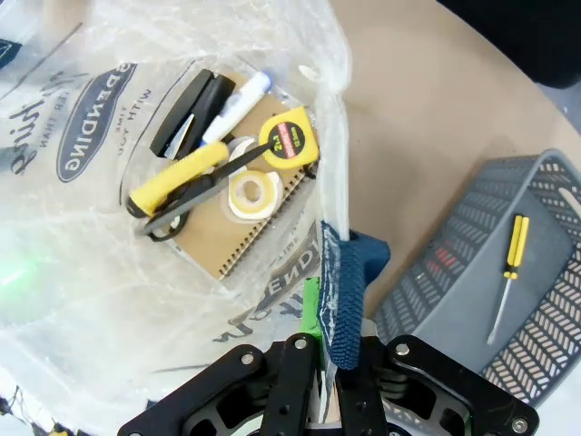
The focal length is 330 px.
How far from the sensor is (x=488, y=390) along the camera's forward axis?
0.243 feet

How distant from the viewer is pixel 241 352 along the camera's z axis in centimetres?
10.2

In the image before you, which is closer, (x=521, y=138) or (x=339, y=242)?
(x=339, y=242)

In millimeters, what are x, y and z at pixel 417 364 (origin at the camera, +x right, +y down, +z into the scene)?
(38, 43, 89)

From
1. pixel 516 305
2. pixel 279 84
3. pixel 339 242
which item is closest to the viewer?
pixel 339 242

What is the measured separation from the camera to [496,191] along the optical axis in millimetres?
270

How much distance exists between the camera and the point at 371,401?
0.251 ft

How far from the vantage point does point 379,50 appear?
1.107 feet

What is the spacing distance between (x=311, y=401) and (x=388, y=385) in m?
0.028

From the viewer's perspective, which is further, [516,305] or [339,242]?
[516,305]

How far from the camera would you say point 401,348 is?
9.7cm

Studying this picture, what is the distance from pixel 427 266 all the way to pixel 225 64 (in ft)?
1.000

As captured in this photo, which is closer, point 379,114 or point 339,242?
point 339,242

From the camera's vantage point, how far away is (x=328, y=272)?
115 millimetres

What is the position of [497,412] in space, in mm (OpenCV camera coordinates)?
(54, 50, 65)

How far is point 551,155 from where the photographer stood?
0.216 metres

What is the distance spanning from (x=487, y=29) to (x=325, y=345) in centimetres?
43.9

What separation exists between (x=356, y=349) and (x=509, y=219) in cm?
35.9

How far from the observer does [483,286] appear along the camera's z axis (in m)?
0.374

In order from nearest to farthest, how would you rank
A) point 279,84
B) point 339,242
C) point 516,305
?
point 339,242 < point 279,84 < point 516,305

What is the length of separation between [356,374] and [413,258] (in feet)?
1.056

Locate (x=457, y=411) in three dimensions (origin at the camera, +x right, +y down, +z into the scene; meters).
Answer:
(0.048, 0.053, 0.075)

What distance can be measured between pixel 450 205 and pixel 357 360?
32.8cm
